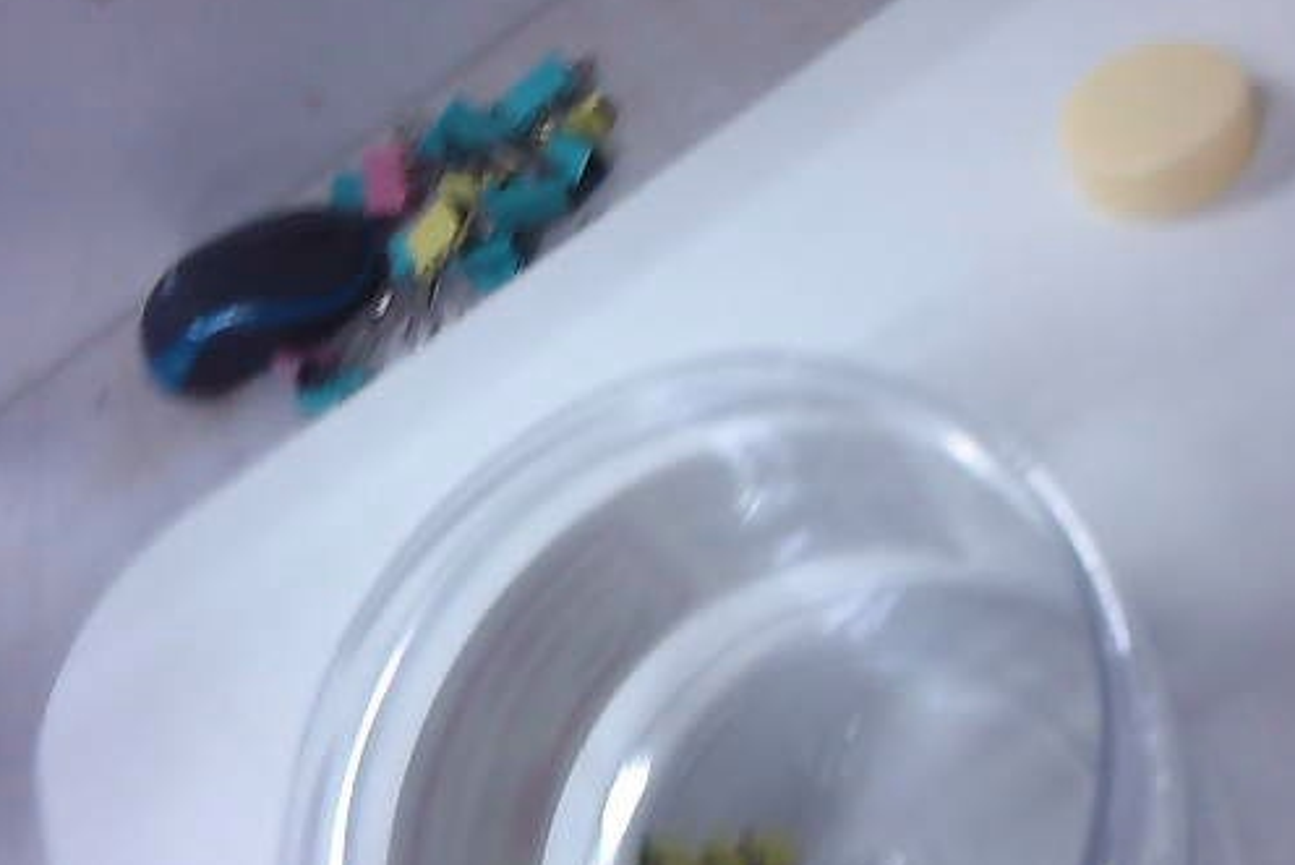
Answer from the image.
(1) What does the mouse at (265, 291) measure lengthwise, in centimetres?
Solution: ~9.8 cm
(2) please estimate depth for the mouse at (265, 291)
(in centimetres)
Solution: ~41.5 cm
